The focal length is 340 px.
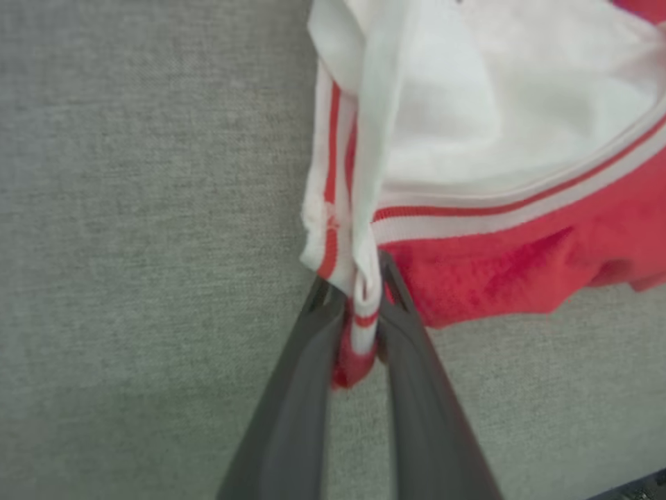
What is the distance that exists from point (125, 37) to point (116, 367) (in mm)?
95

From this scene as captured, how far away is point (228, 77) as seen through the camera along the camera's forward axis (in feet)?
0.321

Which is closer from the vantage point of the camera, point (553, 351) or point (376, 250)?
point (376, 250)

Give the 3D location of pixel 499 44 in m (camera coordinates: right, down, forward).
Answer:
(0.048, -0.059, 0.092)

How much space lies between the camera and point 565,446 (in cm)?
13.3

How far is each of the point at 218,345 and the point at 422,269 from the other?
0.065m

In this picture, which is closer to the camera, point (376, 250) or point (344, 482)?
point (376, 250)

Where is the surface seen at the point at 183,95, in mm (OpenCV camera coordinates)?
(-43, -45, 96)

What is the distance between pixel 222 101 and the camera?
9.8 cm

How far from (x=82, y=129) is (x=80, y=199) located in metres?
0.020

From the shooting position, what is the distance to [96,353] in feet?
0.324

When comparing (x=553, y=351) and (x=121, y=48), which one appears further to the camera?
(x=553, y=351)

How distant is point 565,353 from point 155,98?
16.6cm

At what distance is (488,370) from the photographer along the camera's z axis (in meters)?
0.121

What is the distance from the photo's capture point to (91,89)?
9.3 cm

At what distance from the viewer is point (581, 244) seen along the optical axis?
0.097 metres

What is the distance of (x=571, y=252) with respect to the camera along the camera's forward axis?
9.7cm

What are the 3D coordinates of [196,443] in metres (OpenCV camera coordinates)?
(-0.043, 0.060, 0.107)

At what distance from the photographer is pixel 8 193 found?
0.092 m

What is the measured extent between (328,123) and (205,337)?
7.3 cm

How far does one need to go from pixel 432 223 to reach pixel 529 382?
81 millimetres
